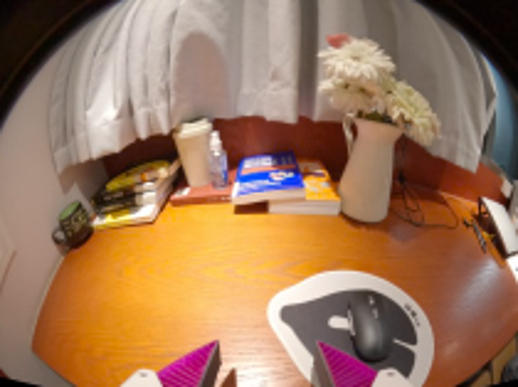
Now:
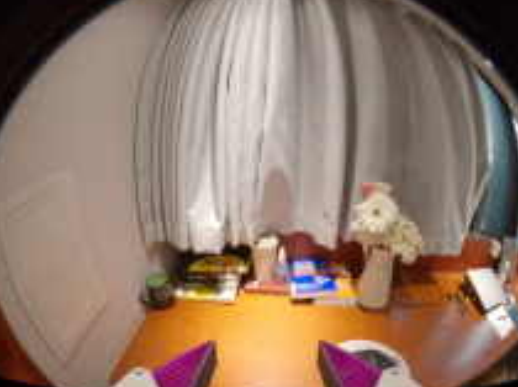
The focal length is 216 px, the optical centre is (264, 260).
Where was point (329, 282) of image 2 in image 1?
[292, 178]
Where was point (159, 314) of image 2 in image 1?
[76, 253]
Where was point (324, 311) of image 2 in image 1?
[287, 223]
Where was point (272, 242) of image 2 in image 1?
[200, 127]
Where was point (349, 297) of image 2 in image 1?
[326, 200]
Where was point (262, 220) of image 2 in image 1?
[181, 98]
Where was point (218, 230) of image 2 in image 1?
[114, 119]
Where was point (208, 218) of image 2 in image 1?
[106, 111]
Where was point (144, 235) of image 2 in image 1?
[55, 162]
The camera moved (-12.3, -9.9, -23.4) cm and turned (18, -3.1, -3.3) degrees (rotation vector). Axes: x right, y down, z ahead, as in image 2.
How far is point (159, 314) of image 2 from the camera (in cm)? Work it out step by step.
Same point in image 1: (76, 253)
Lens distortion: too large to triangulate
Estimated depth: about 64.2 cm
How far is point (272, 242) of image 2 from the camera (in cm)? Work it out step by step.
Same point in image 1: (200, 127)
Lens distortion: too large to triangulate
Estimated depth: about 68.7 cm
